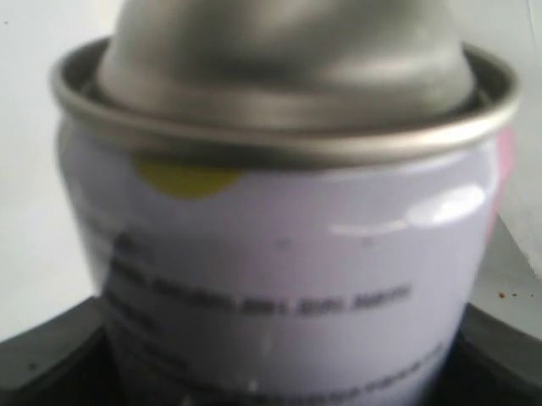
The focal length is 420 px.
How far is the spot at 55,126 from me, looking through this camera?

22.9 cm

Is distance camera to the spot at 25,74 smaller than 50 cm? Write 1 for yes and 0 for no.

1

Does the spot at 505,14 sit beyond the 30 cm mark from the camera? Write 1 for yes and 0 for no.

1

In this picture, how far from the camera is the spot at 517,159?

65.6 cm

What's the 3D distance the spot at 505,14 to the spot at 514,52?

5.5 cm

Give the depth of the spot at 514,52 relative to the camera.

61.6 cm

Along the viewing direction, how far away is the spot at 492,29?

62.1 cm

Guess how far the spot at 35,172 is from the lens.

21.7 cm

